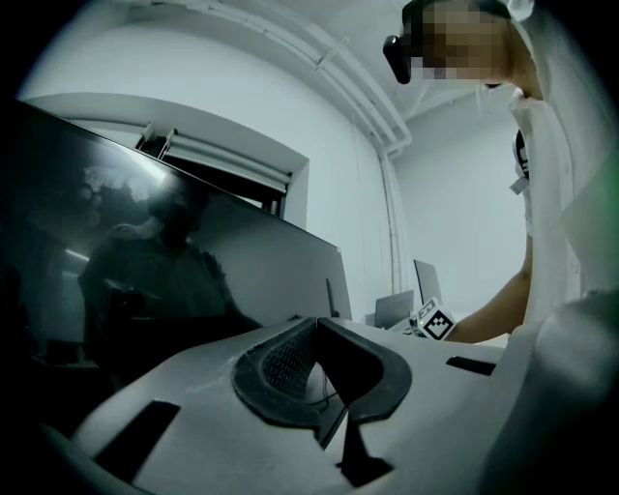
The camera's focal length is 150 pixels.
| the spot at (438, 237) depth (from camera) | 1.24 meters |
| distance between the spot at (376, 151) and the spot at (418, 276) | 1.81 meters |
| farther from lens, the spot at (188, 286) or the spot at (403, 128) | The spot at (403, 128) |
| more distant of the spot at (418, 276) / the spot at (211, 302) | The spot at (418, 276) |
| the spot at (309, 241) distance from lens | 0.25 meters |
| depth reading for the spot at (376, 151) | 1.64 meters |
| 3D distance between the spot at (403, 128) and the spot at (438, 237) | 1.30 meters |
